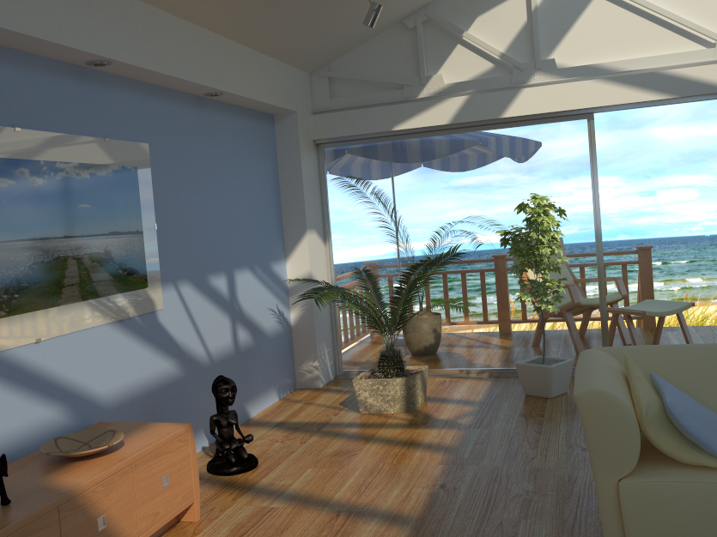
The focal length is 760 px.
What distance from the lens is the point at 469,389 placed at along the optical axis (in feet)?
18.6

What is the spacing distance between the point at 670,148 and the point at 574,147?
21.9ft

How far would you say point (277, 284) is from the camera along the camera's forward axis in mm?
5900

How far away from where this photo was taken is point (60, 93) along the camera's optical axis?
3551 mm

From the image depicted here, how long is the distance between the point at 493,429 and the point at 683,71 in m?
2.89

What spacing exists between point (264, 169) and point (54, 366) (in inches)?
106

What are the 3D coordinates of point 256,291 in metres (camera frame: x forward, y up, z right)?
(5.52, -0.16, -0.74)

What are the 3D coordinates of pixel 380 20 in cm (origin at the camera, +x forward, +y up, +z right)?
(578, 190, 17)

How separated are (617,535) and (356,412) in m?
2.60

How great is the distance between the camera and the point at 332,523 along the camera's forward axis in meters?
3.40

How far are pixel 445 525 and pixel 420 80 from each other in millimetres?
3726

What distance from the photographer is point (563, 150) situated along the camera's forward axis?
579 cm

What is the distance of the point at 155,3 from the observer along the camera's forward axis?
3975mm

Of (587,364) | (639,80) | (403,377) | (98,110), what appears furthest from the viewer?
(639,80)

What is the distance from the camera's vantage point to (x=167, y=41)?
412 cm

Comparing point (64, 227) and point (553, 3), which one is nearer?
point (64, 227)

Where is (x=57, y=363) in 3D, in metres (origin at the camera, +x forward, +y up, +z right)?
(3.45, -0.43, -1.37)

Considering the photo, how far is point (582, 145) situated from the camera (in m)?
5.75

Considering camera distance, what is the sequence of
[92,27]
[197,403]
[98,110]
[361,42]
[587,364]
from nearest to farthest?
[587,364]
[92,27]
[98,110]
[197,403]
[361,42]

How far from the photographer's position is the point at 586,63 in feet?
18.6

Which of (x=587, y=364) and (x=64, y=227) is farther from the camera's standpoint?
(x=64, y=227)

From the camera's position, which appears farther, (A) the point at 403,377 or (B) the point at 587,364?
(A) the point at 403,377

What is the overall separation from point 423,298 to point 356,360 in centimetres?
79
